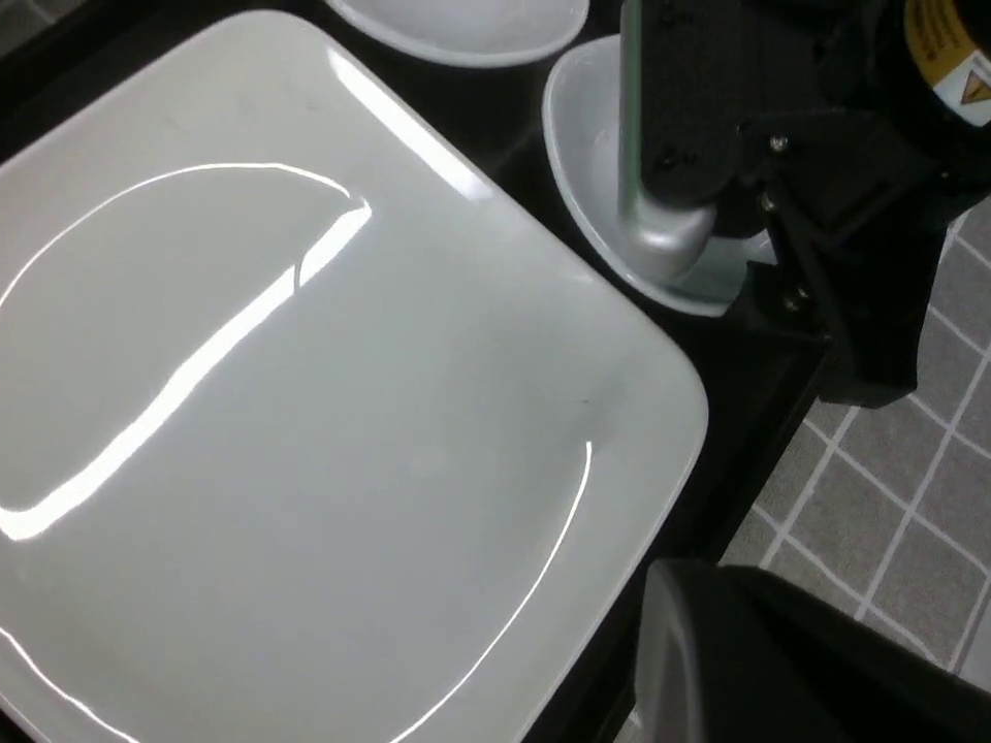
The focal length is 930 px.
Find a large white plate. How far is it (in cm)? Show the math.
Location: (236, 426)
Edge pixels: (1, 704), (478, 172)
Apparent size = √((478 - 1)² + (704 - 172)²) = 715 px
True size ≈ 23.9 cm
Depth = focal length × true size / apparent size = 930 × 23.9 / 715 = 31.1 cm
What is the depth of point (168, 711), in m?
0.26
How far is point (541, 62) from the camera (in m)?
0.40
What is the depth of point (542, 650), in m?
0.29
